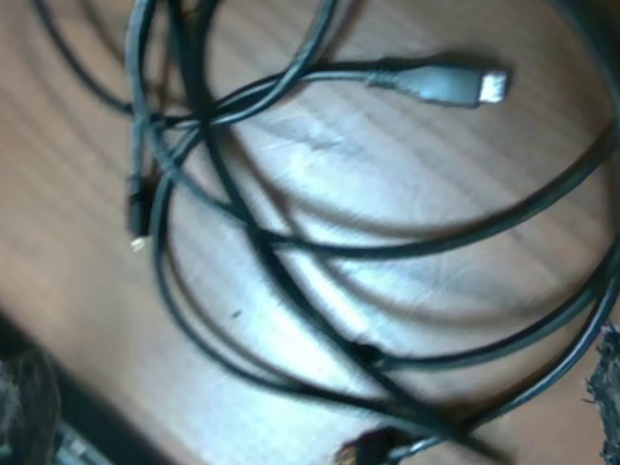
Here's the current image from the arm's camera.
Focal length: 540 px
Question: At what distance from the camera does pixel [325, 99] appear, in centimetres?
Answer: 20.2 centimetres

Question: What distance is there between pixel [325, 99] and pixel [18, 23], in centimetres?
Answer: 16.1 centimetres

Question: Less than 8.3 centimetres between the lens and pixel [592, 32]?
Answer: no

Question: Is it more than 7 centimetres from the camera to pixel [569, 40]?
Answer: yes

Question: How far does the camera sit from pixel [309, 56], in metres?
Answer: 0.196 metres

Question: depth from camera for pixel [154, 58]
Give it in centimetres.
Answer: 22.6 centimetres

